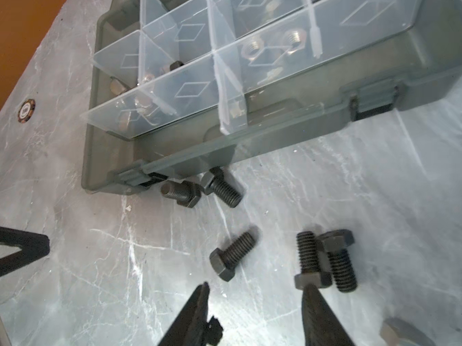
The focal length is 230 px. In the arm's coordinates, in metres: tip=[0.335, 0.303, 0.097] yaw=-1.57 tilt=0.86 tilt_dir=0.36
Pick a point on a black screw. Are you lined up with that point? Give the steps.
Black screw: pixel (311, 264)
Spot straight below the gripper: (296, 273)
Error right in the image ~ 0.014 m
Error up in the image ~ 0.007 m
Image right, in the arm's axes = (cos(yaw), sin(yaw)) = (cos(-1.57), sin(-1.57)) = (0.001, -1.000)
Image up, in the arm's axes = (-sin(yaw), cos(yaw)) = (1.000, 0.001)
Move = error right * image right + error up * image up = 0.014 * (0.001, -1.000) + 0.007 * (1.000, 0.001) = (0.007, -0.014) m
Goal = tip + move = (0.335, 0.303) + (0.007, -0.014) = (0.342, 0.289) m
Length of the move = sqrt(0.007**2 + (-0.014)**2) = 0.016 m
Lined up (within 0.02 m)? 0.016 < 0.02, so yes
